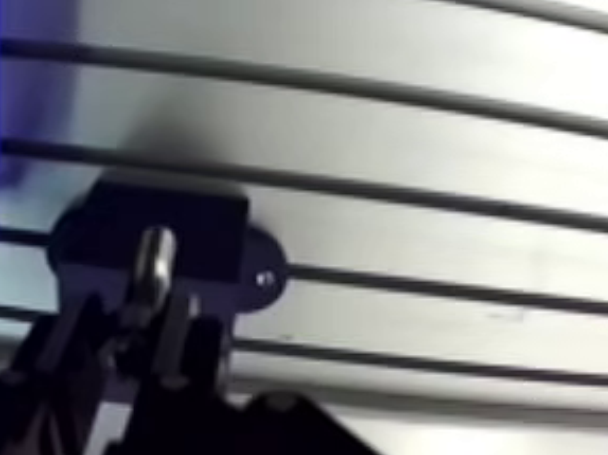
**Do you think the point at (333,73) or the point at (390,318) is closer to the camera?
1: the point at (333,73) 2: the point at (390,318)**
1

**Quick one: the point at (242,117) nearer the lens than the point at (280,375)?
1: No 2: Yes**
2

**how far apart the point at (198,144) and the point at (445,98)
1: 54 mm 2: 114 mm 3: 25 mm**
2

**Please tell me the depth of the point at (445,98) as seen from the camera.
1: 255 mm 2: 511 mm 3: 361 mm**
3

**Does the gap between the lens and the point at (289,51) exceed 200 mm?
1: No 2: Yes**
2

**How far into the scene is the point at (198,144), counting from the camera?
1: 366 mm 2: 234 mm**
1

